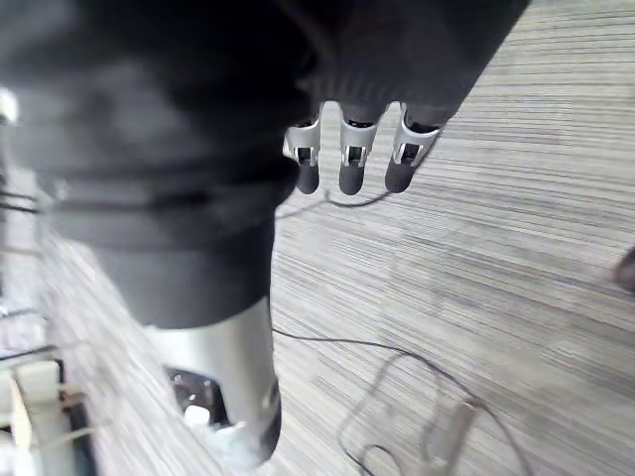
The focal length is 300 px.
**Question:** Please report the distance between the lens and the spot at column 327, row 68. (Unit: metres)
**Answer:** 0.070 metres.

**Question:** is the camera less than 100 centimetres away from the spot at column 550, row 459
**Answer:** Yep.

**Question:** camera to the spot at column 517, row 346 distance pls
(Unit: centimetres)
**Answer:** 53.2 centimetres.

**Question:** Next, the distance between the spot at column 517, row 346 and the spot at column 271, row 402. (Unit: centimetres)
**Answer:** 58.7 centimetres.

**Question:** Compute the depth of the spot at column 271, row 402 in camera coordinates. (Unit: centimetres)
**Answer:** 10.3 centimetres.

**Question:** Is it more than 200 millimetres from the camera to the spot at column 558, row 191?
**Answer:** Yep.

